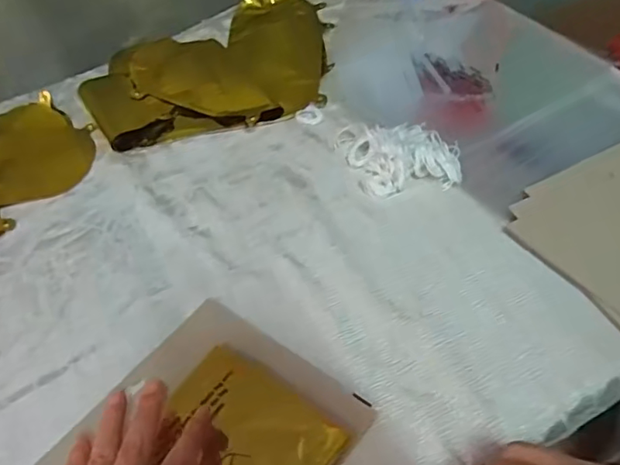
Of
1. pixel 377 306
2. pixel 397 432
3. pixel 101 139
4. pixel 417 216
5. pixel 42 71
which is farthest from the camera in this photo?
pixel 42 71

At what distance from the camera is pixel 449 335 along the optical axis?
0.409 m

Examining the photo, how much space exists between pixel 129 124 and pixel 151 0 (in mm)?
178

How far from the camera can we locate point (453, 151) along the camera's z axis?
1.662 feet

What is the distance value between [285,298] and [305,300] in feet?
0.054

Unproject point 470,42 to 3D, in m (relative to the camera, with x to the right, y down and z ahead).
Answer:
(0.179, -0.214, 0.628)

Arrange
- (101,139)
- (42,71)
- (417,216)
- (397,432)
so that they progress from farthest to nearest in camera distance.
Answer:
(42,71) > (101,139) > (417,216) > (397,432)

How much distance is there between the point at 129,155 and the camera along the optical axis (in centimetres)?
55.7

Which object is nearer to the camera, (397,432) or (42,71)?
(397,432)

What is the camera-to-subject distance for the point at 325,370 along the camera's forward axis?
395 millimetres

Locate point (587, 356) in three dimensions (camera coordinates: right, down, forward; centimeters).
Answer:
(19.3, 8.6, 39.4)

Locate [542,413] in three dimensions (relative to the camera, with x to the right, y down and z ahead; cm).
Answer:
(15.2, 11.9, 36.9)

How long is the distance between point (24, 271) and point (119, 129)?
18.7 cm

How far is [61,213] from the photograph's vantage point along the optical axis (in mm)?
514

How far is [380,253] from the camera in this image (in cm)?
47.2

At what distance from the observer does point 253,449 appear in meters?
0.351

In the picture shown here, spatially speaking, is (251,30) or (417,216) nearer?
(417,216)

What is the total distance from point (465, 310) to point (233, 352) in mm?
179

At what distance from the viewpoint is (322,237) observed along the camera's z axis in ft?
1.596

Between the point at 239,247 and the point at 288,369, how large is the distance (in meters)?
0.131

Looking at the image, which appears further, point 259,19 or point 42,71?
point 259,19

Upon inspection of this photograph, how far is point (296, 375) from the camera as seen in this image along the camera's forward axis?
39.2 cm

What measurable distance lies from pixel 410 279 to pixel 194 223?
7.94 inches
